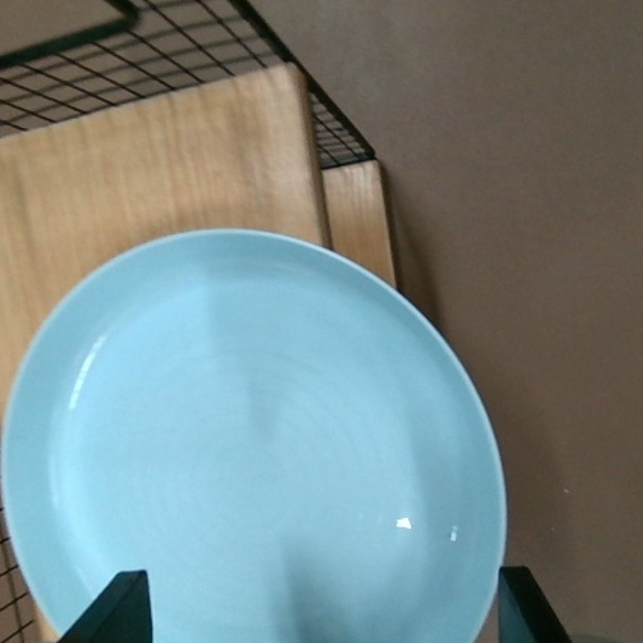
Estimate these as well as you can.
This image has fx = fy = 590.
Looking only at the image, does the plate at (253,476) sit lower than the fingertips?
No

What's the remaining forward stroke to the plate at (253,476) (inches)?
About 1.7 inches

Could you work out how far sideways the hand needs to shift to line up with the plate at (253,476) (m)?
Left: 0.027 metres

